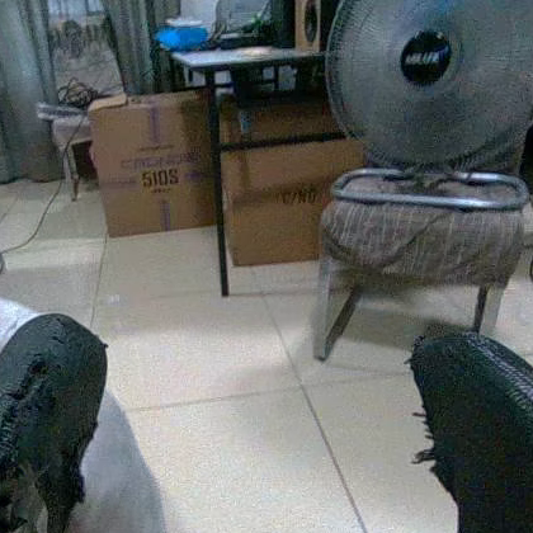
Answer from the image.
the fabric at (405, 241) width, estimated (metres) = 0.157
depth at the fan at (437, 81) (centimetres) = 99.6
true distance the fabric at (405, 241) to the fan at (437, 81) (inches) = 12.4
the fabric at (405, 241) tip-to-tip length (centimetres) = 38.4
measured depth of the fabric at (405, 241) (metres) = 1.050
